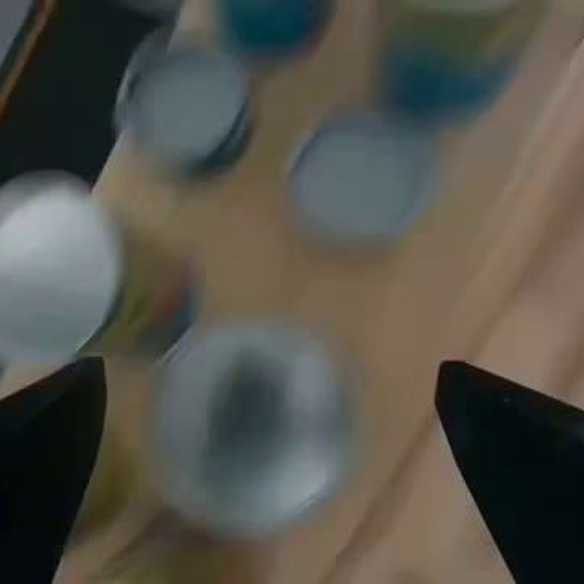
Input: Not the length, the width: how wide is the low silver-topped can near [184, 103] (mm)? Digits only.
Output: 65
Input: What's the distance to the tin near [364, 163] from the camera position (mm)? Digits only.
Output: 227
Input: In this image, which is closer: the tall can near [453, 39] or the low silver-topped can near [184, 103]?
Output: tall can
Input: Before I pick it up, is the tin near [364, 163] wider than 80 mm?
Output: Nope
